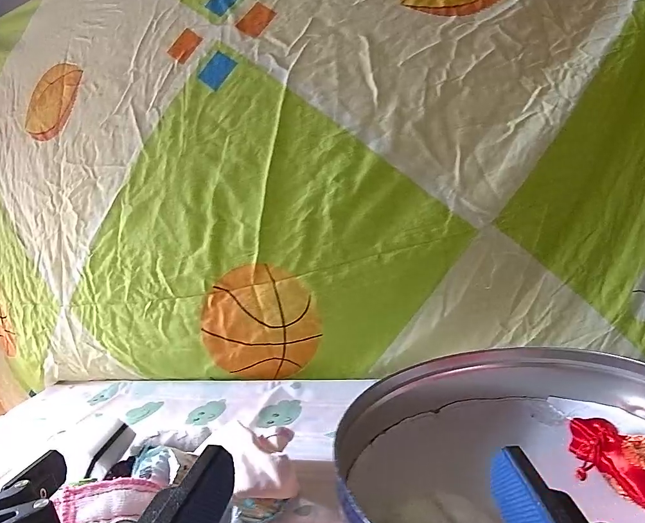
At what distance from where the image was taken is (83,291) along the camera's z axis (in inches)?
19.16

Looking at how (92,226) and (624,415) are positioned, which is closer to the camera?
(624,415)

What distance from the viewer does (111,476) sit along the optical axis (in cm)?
24.6

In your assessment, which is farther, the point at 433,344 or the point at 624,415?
the point at 433,344

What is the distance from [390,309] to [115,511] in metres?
0.32

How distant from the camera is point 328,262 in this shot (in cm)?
40.4

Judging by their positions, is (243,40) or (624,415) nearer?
(624,415)

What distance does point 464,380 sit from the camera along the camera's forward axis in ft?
1.04

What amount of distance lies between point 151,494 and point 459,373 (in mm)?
261

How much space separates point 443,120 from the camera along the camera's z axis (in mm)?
358

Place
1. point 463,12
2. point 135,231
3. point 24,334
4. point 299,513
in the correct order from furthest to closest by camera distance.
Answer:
1. point 24,334
2. point 135,231
3. point 463,12
4. point 299,513

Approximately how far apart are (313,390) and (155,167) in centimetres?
32.0

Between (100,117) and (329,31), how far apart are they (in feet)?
1.00

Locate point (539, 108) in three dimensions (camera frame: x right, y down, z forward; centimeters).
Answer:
(20.8, -16.5, 33.3)

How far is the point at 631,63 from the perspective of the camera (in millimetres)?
297

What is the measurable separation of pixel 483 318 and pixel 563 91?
10.45 inches

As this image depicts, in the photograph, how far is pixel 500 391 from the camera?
317mm

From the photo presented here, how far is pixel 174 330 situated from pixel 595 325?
0.50 meters

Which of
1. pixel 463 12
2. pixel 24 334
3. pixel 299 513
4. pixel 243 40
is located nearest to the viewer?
pixel 299 513

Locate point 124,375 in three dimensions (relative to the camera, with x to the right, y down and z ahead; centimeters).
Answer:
(-29.9, 15.4, 51.7)

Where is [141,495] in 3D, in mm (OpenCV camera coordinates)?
(-120, 140, 199)

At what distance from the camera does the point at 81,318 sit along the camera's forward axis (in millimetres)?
497

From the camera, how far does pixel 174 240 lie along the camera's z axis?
17.19 inches
